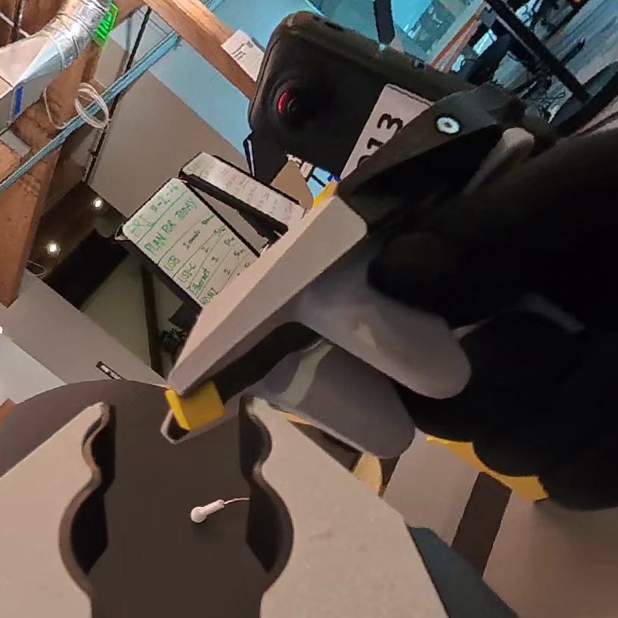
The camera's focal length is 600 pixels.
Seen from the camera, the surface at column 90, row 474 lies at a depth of 95mm.
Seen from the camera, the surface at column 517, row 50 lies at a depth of 4979mm.
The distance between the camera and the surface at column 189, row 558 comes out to 341mm.
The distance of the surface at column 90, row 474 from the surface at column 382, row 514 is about 50mm.
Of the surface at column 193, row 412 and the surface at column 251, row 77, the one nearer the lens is the surface at column 193, row 412.
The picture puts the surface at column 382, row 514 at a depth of 95mm.
